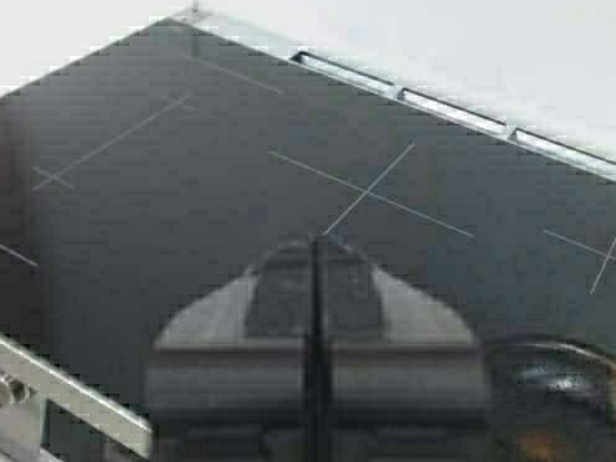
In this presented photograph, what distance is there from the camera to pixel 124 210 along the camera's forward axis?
0.717 m

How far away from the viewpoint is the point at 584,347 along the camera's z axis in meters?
0.598

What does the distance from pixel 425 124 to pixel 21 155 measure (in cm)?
41.3

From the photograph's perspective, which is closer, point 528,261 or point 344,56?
point 528,261

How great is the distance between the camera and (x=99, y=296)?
2.074 ft

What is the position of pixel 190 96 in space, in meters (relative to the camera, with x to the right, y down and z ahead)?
(-0.124, -0.143, 0.882)

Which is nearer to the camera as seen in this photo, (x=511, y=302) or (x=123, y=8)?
(x=511, y=302)

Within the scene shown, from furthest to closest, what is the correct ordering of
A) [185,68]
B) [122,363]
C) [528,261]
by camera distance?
[185,68] → [528,261] → [122,363]

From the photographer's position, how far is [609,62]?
851 millimetres

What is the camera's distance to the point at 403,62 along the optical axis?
0.962 meters

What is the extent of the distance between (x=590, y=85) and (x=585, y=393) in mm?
397

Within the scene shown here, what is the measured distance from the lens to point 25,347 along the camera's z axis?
23.34 inches

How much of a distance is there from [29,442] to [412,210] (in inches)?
15.03

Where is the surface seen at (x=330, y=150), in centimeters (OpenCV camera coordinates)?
(2.3, -8.0, 82.9)

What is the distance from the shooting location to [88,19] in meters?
1.126

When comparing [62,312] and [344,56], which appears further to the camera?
[344,56]

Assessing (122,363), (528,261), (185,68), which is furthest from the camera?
(185,68)

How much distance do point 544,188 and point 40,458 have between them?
0.525 metres

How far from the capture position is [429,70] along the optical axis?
0.951 meters

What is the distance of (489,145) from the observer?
34.54 inches

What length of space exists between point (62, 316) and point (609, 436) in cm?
40.5

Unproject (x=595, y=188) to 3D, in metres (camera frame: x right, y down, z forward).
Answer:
(0.292, -0.044, 0.835)

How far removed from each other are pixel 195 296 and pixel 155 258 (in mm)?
52
